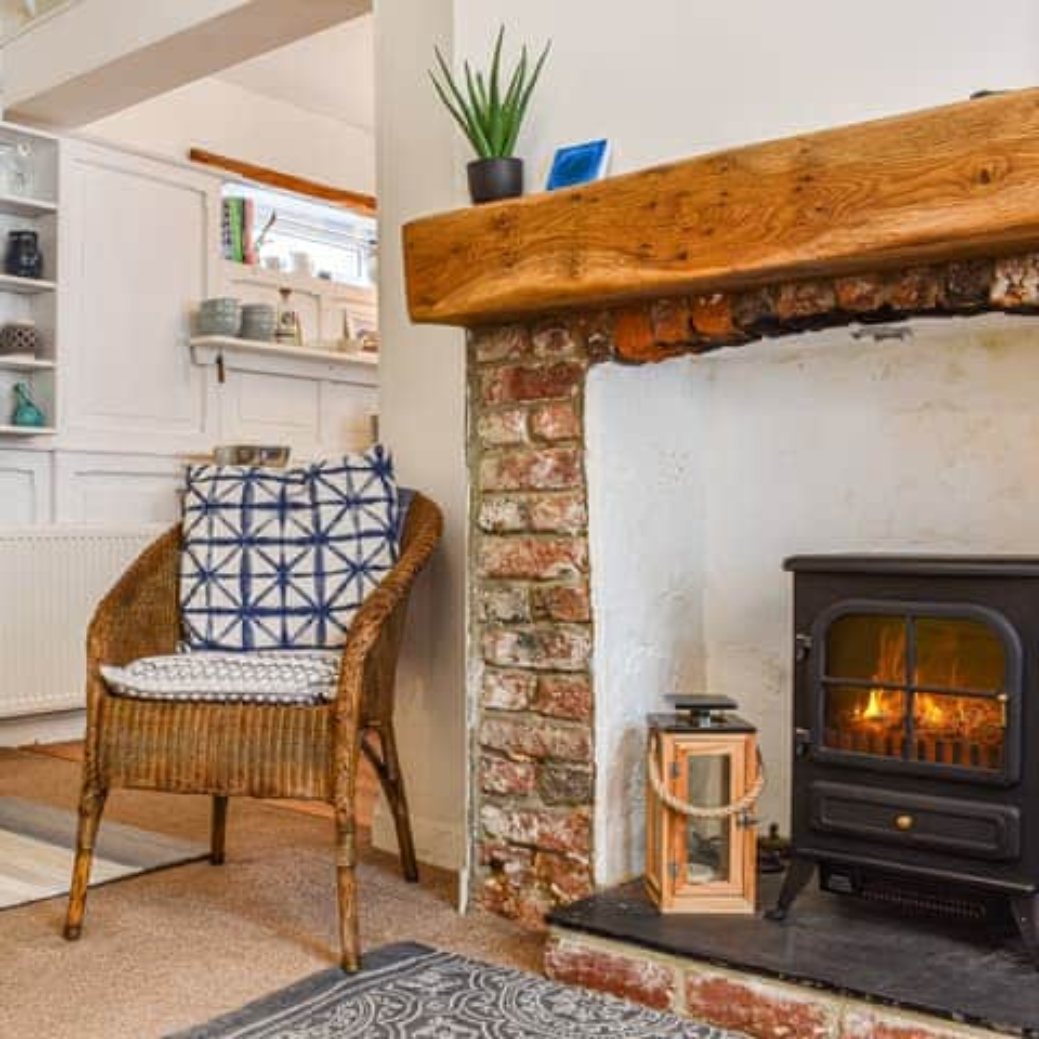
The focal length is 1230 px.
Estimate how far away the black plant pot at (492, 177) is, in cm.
224.6
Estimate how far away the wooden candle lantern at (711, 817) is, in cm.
206.8
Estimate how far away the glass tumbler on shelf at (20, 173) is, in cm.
441.4
